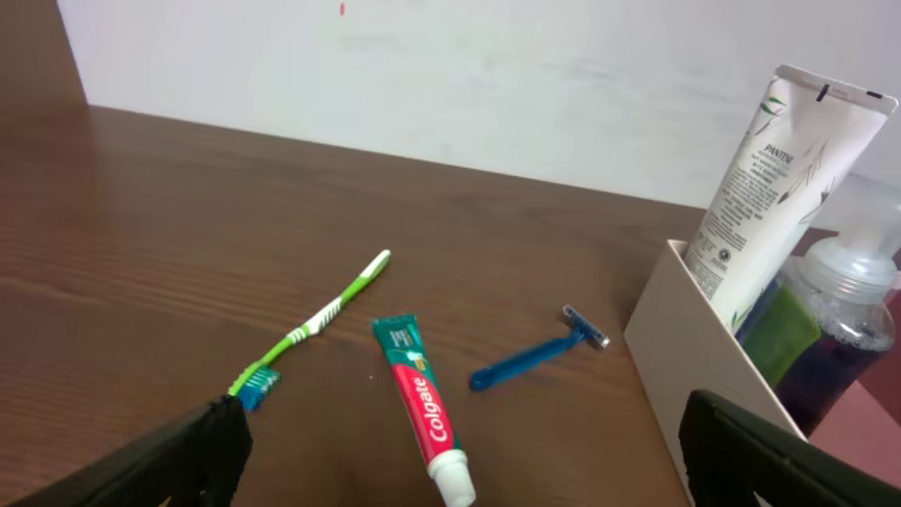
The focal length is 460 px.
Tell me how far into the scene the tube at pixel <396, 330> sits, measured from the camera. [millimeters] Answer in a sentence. The distance between the camera and the tube at pixel <396, 330> comes out to 324 mm.
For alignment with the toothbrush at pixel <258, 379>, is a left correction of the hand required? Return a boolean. True
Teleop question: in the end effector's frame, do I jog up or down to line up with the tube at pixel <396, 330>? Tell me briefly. It's down in the gripper's frame.
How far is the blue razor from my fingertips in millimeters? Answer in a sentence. From the end effector fingertips to the blue razor it is 237 mm.
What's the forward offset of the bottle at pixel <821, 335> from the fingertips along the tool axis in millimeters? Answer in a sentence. The bottle at pixel <821, 335> lies ahead of the gripper tips, along the gripper axis, by 137 mm.
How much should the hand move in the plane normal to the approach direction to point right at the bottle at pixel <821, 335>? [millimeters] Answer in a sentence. Move the gripper 205 mm to the right and 80 mm down.
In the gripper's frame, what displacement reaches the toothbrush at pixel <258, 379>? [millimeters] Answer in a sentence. It's 119 mm to the left, 118 mm down and 144 mm forward.
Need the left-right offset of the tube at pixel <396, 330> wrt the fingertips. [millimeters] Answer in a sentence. Relative to the jaws, the side-to-side position of the tube at pixel <396, 330> is 41 mm to the left.
